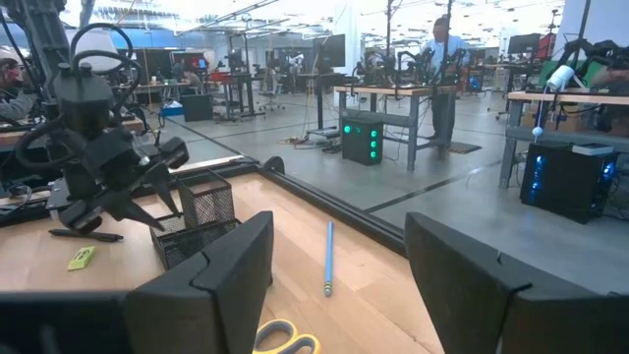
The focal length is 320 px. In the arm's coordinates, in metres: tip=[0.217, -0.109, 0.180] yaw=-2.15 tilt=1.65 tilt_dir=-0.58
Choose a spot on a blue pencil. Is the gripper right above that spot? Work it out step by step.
Blue pencil: at (330, 225)
Where the gripper would land: below the image
Gap right in the image ≈ 0.010 m
Gap up in the image ≈ 0.381 m
Image right, in the arm's axes = (cos(yaw), sin(yaw)) = (cos(-2.15), sin(-2.15)) = (-0.547, -0.837)
Image up, in the arm's axes = (-sin(yaw), cos(yaw)) = (0.837, -0.547)
Move = gap right × image right + gap up × image up = 0.010 × (-0.547, -0.837) + 0.381 × (0.837, -0.547) = (0.313, -0.217) m
New position = tip + move = (0.217, -0.109) + (0.313, -0.217) = (0.530, -0.326) m
Distance to move = √(0.313² + (-0.217)²) = 0.381 m
Lined up (within 0.02 m)? 0.381 ≥ 0.02, so no
